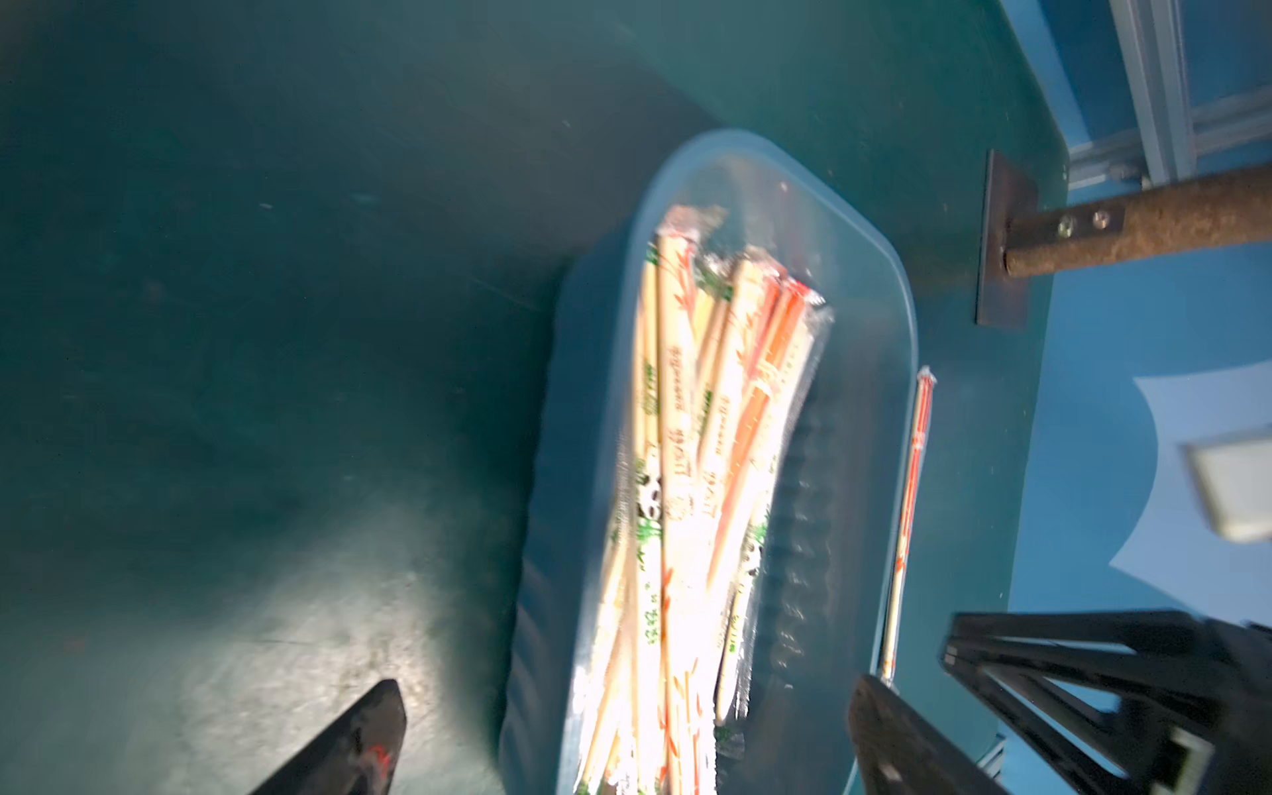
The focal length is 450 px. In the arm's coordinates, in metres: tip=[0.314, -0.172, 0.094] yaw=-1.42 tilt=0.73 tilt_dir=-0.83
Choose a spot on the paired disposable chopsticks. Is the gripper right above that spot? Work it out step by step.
Paired disposable chopsticks: pixel (687, 481)
Spot straight below the gripper: (588, 627)
Offset right in the image ≈ 0.069 m
Offset up in the image ≈ 0.017 m
Image right, in the arm's axes = (cos(yaw), sin(yaw)) = (cos(-1.42), sin(-1.42)) = (0.150, -0.989)
Image up, in the arm's axes = (-sin(yaw), cos(yaw)) = (0.989, 0.150)
Move = offset right × image right + offset up × image up = 0.069 × (0.150, -0.989) + 0.017 × (0.989, 0.150) = (0.027, -0.066) m
Goal = tip + move = (0.314, -0.172) + (0.027, -0.066) = (0.341, -0.238) m
Length of the move = √(0.027² + (-0.066)²) = 0.071 m
Lined up (within 0.02 m)? 0.071 ≥ 0.02, so no
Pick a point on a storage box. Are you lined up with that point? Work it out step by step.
Storage box: pixel (869, 385)
Spot straight below the gripper: (588, 627)
Offset right in the image ≈ 0.157 m
Offset up in the image ≈ 0.051 m
Image right, in the arm's axes = (cos(yaw), sin(yaw)) = (cos(-1.42), sin(-1.42)) = (0.150, -0.989)
Image up, in the arm's axes = (-sin(yaw), cos(yaw)) = (0.989, 0.150)
Move = offset right × image right + offset up × image up = 0.157 × (0.150, -0.989) + 0.051 × (0.989, 0.150) = (0.074, -0.148) m
Goal = tip + move = (0.314, -0.172) + (0.074, -0.148) = (0.388, -0.320) m
Length of the move = √(0.074² + (-0.148)²) = 0.165 m
Lined up (within 0.02 m)? 0.165 ≥ 0.02, so no
